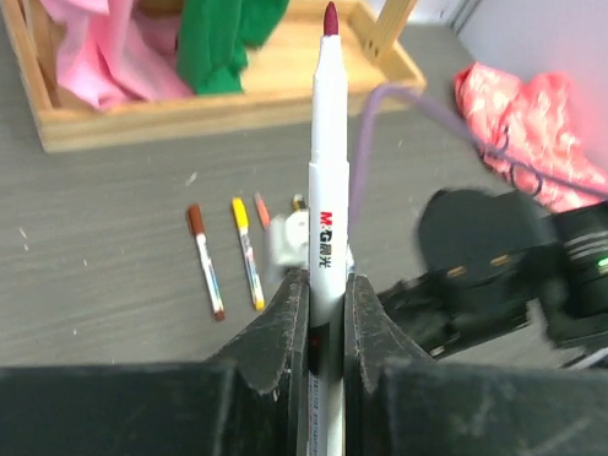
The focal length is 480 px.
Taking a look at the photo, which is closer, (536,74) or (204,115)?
(204,115)

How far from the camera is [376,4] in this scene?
944 mm

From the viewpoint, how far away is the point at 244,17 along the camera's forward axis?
2.296 ft

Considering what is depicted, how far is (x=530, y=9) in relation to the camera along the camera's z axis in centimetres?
92.5

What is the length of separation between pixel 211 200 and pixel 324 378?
1.541 feet

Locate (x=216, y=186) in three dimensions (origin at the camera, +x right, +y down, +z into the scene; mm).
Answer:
(-106, -50, 594)

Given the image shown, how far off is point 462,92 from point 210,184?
1.679ft

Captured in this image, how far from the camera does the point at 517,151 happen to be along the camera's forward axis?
0.784m

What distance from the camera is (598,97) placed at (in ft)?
2.768

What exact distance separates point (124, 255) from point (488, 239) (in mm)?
390

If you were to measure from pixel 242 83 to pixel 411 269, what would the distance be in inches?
14.10

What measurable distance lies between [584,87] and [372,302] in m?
0.947

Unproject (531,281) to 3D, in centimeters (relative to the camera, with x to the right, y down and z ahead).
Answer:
(12.5, 2.9, 25.6)

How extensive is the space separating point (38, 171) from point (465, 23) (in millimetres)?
928

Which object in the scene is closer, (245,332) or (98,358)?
(245,332)

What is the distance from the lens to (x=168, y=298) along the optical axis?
1.631ft

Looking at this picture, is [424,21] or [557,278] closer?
[557,278]

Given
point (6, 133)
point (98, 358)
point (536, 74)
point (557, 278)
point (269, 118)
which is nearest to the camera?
point (557, 278)

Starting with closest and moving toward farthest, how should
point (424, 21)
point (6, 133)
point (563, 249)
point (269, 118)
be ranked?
point (563, 249) < point (6, 133) < point (269, 118) < point (424, 21)

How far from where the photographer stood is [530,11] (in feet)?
3.040

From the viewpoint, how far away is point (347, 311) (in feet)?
0.368

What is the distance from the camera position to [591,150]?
872mm

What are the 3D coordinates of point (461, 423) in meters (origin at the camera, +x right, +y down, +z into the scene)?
(0.011, 0.013, 0.032)
